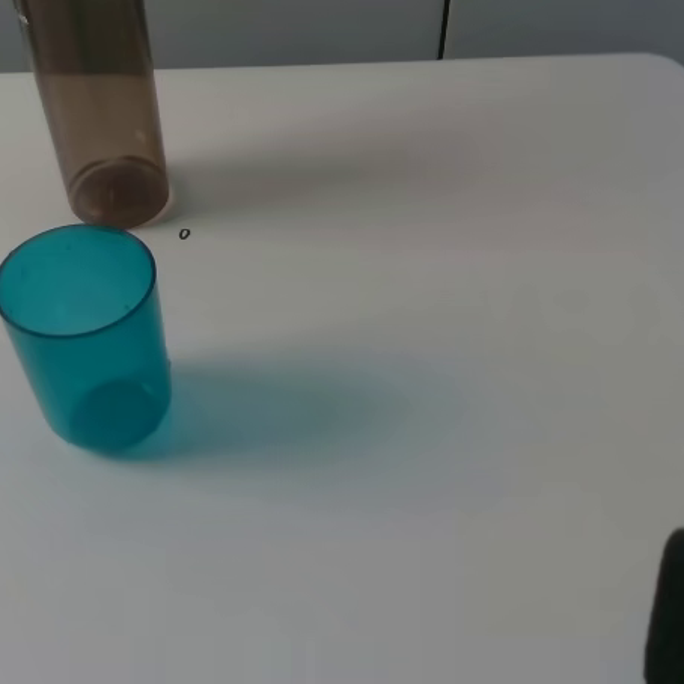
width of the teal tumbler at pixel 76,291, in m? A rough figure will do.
0.06 metres.

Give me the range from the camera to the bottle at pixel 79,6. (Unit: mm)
461 millimetres.

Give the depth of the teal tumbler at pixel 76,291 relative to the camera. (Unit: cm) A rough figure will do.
44 centimetres.

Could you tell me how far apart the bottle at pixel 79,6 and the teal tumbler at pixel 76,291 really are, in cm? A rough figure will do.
14 centimetres.

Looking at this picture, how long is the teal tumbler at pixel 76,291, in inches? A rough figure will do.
4 inches.

